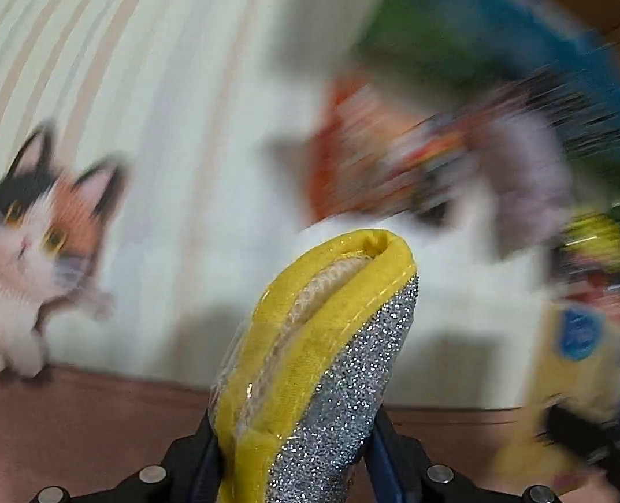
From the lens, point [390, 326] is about 9.1 cm away.
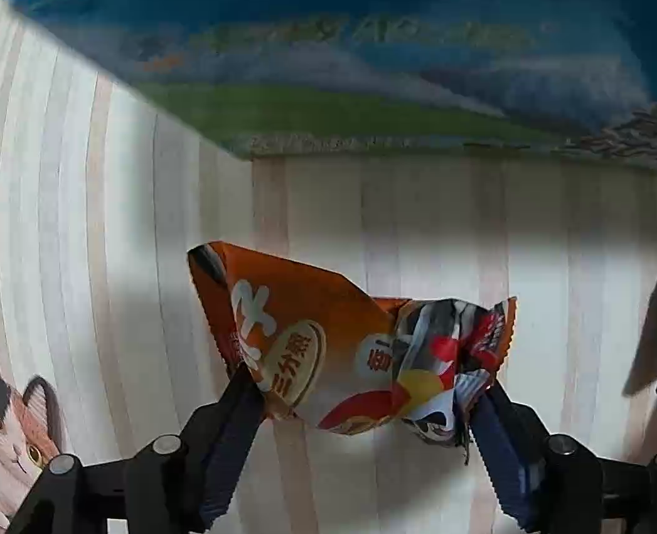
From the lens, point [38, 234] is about 12.2 cm away.
